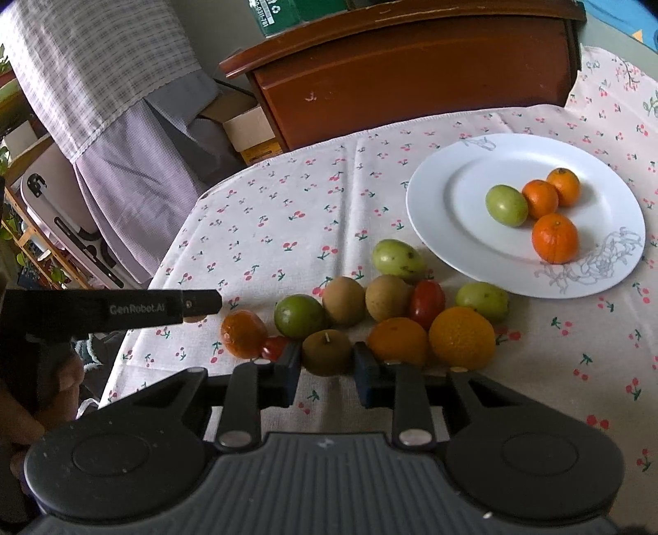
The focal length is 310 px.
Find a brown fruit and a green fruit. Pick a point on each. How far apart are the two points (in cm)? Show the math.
Brown fruit: pixel (387, 294), depth ≈ 17.2 cm
Green fruit: pixel (506, 203), depth ≈ 17.7 cm
Offset in the image plane ≈ 10.5 cm
Depth offset = 17.7 - 17.2 = 0.5 cm
Distance = √(offset in the image plane² + depth offset²) = √(10.5² + 0.5²) = 10.5 cm
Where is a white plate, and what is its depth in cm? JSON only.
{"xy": [448, 186], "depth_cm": 23.8}
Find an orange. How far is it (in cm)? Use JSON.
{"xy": [554, 233], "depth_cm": 14.5}
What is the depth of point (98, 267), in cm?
66.7
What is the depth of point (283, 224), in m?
0.30
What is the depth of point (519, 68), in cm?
26.4
